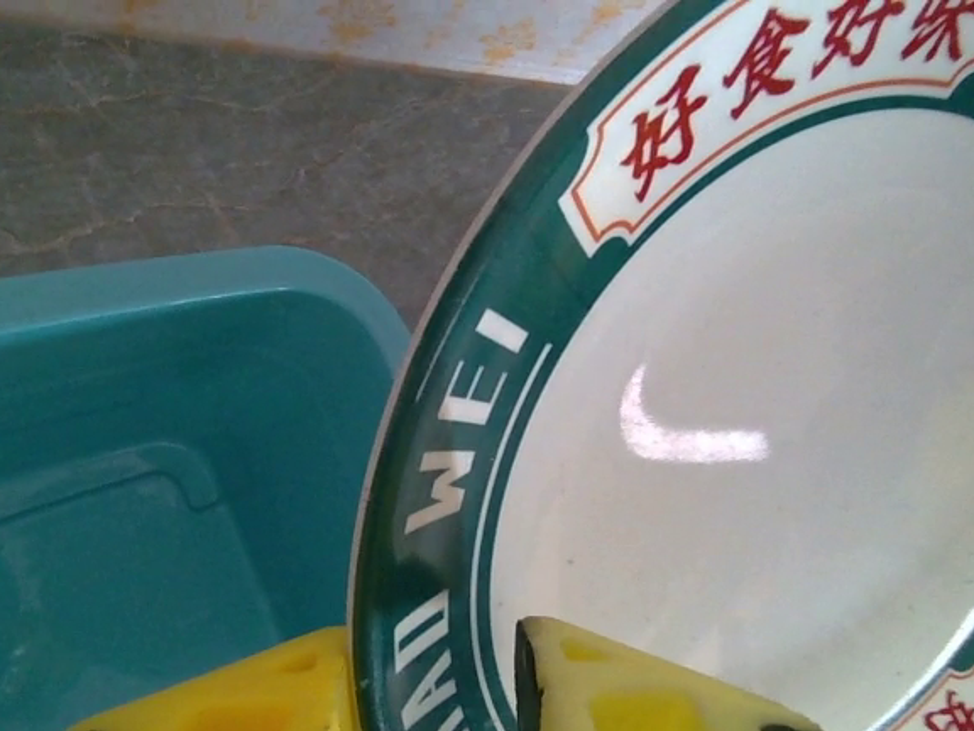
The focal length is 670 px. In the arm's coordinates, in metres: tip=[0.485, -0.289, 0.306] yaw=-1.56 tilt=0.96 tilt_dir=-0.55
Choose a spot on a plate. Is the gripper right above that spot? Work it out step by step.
Plate: at (685, 430)
Where the gripper would land: (451, 653)
Gap right in the image: about 0.038 m
Gap up in the image: about 0.036 m
Image right, in the arm's axes = (cos(yaw), sin(yaw)) = (cos(-1.56), sin(-1.56)) = (0.011, -1.000)
Image up, in the arm's axes = (-sin(yaw), cos(yaw)) = (1.000, 0.011)
Move = gap right * image right + gap up * image up = 0.038 * (0.011, -1.000) + 0.036 * (1.000, 0.011) = (0.036, -0.038) m
Goal = tip + move = (0.485, -0.289) + (0.036, -0.038) = (0.521, -0.327) m
Distance to move = sqrt(0.036^2 + (-0.038)^2) = 0.052 m
Lined up (within 0.02 m)? 0.052 >= 0.02, so no
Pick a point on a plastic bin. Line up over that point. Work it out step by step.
Plastic bin: at (141, 435)
Where the gripper would land: (451, 653)
Gap right in the image: about 0.004 m
Gap up in the image: about 0.093 m
Image right, in the arm's axes = (cos(yaw), sin(yaw)) = (cos(-1.56), sin(-1.56)) = (0.011, -1.000)
Image up, in the arm's axes = (-sin(yaw), cos(yaw)) = (1.000, 0.011)
Move = gap right * image right + gap up * image up = 0.004 * (0.011, -1.000) + 0.093 * (1.000, 0.011) = (0.093, -0.003) m
Goal = tip + move = (0.485, -0.289) + (0.093, -0.003) = (0.578, -0.292) m
Distance to move = sqrt(0.093^2 + (-0.003)^2) = 0.093 m
Lined up already (within 0.02 m)? 0.093 >= 0.02, so no
